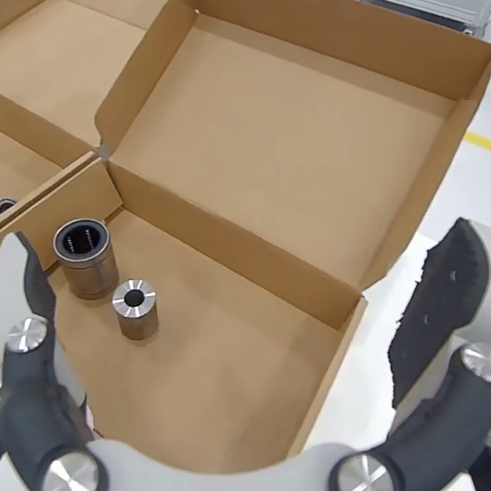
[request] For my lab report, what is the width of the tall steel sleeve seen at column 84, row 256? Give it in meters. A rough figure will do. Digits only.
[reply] 0.04
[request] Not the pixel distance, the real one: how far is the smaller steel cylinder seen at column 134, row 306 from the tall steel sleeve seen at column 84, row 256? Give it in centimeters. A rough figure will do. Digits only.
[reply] 7
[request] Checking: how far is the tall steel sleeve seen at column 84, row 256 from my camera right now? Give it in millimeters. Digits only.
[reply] 352
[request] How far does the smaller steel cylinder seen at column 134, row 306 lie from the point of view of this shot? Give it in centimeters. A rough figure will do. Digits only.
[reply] 37
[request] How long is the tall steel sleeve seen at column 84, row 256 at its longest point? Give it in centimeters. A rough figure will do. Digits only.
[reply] 8
